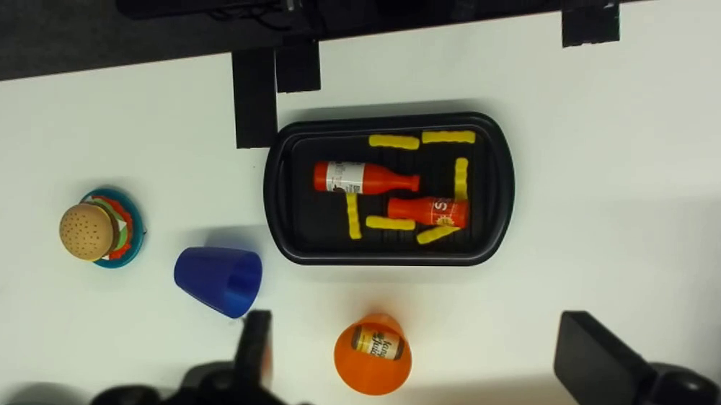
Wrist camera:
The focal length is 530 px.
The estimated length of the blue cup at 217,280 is 101 mm.
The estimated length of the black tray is 260 mm.
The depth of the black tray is 599 mm.
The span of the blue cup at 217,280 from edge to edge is 68 mm.
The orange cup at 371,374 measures 79 mm across.
